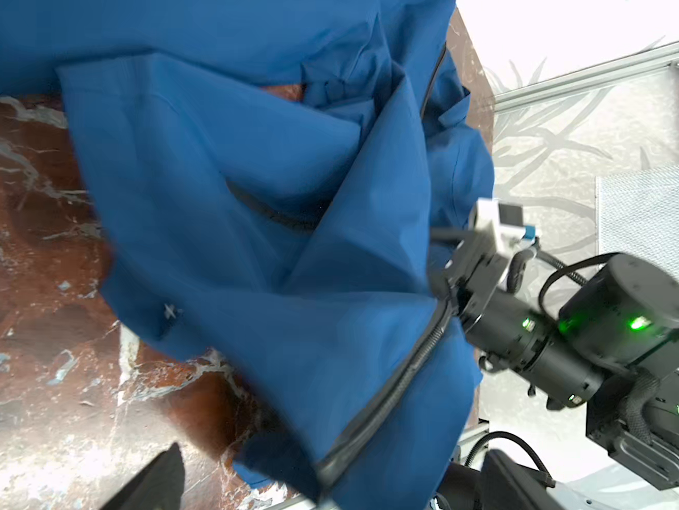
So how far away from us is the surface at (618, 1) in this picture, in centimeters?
66.3 cm

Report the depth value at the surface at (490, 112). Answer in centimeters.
83.9 cm

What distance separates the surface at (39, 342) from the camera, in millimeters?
160 mm

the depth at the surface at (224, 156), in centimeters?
20.5 cm

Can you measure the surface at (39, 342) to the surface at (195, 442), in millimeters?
108 mm

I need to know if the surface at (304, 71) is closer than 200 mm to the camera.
No

